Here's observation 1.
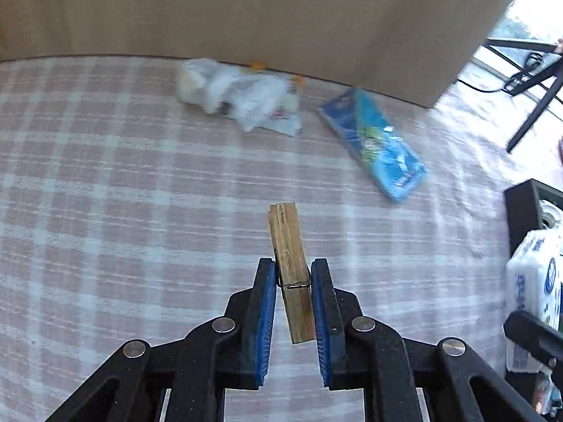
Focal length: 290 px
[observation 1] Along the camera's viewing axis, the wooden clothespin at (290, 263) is 94 mm out.
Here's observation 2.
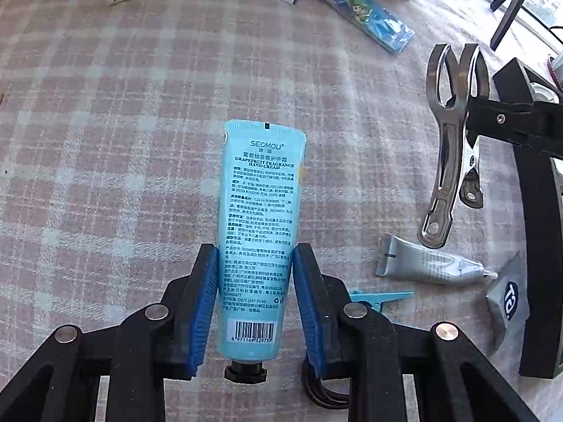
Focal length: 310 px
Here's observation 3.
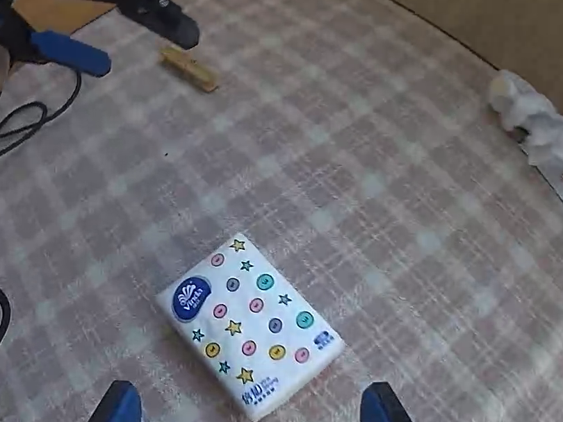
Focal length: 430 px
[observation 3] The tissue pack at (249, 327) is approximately 51 mm in width.
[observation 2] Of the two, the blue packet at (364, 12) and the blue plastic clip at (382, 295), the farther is the blue packet.
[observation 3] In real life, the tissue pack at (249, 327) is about 73 mm long.
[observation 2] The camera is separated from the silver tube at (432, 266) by 180 mm.
